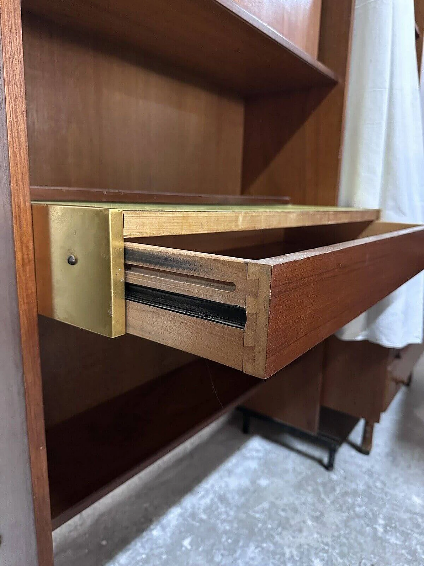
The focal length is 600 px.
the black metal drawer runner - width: 0.8 in
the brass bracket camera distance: 27.9 in
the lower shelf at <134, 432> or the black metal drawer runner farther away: the lower shelf
